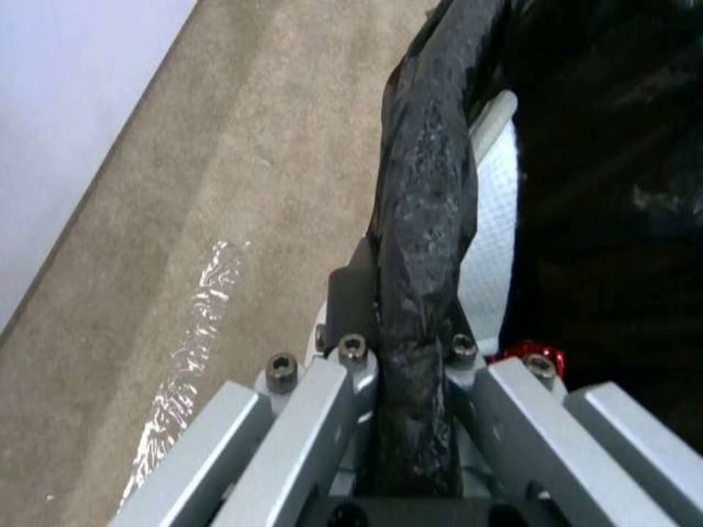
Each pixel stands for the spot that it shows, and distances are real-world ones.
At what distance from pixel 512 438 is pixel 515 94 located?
0.423ft

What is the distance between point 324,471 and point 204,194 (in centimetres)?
56.1

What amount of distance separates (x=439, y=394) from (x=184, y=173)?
1.925 feet

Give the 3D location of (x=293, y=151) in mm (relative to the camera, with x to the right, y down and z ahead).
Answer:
(-104, -150, 646)

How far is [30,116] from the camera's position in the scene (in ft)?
1.342

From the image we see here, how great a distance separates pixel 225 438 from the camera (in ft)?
0.245

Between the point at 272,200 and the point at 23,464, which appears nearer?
the point at 23,464

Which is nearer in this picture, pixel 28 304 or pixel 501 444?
pixel 501 444

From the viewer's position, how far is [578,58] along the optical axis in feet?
0.516

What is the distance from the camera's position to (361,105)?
0.725 meters

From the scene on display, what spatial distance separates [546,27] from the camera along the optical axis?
0.149m

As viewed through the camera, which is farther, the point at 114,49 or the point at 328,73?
the point at 328,73

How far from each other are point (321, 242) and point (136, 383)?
298mm

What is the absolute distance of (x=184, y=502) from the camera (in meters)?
0.064

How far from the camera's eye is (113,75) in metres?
0.524

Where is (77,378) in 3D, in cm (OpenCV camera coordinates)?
(-34.1, 10.9, 44.4)

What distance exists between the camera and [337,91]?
28.57 inches

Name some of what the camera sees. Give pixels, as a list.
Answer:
- red can (526, 348)
- clear plastic scrap (193, 344)
